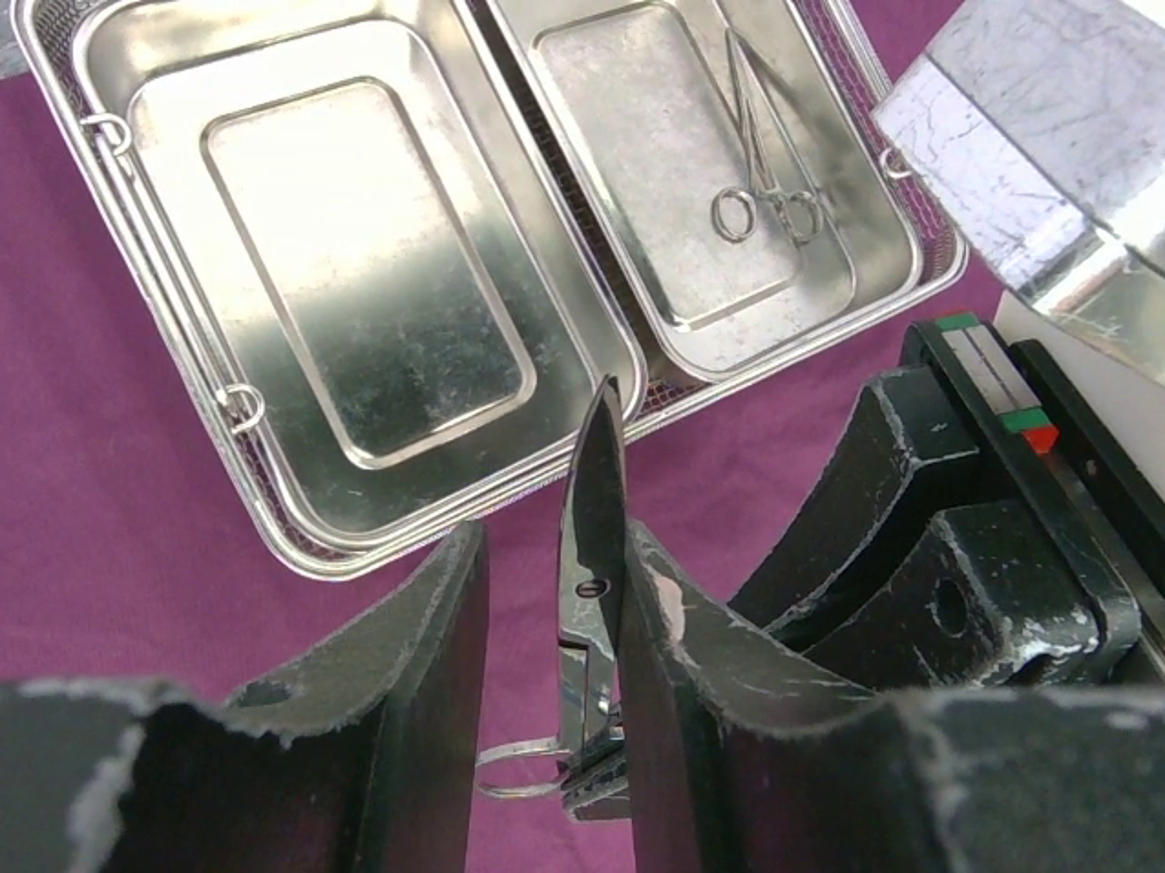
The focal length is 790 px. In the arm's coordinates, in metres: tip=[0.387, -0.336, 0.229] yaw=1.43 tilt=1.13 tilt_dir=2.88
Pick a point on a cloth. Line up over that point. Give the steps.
Cloth: at (15, 539)
Going straight down, the gripper lands at: (429, 587)
Offset right in the image ≈ -0.162 m
Offset up in the image ≈ 0.016 m
Image right, in the arm's axes = (cos(yaw), sin(yaw)) = (cos(1.43), sin(1.43)) = (0.140, 0.990)
Image up, in the arm's axes = (-sin(yaw), cos(yaw)) = (-0.990, 0.140)
Move = offset right × image right + offset up × image up = -0.162 × (0.140, 0.990) + 0.016 × (-0.990, 0.140) = (-0.039, -0.158) m
New position = tip + move = (0.387, -0.336) + (-0.039, -0.158) = (0.348, -0.494) m
Distance to move = √((-0.039)² + (-0.158)²) = 0.163 m
Lined up before the move (within 0.02 m)? 0.163 ≥ 0.02, so no
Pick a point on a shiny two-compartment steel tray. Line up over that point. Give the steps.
Shiny two-compartment steel tray: at (305, 137)
Going straight down, the gripper lands at: (429, 587)
Offset right in the image ≈ -0.065 m
Offset up in the image ≈ 0.201 m
Image right, in the arm's axes = (cos(yaw), sin(yaw)) = (cos(1.43), sin(1.43)) = (0.140, 0.990)
Image up, in the arm's axes = (-sin(yaw), cos(yaw)) = (-0.990, 0.140)
Move = offset right × image right + offset up × image up = -0.065 × (0.140, 0.990) + 0.201 × (-0.990, 0.140) = (-0.208, -0.036) m
New position = tip + move = (0.387, -0.336) + (-0.208, -0.036) = (0.179, -0.372) m
Distance to move = √((-0.208)² + (-0.036)²) = 0.211 m
Lined up before the move (within 0.02 m)? 0.211 ≥ 0.02, so no
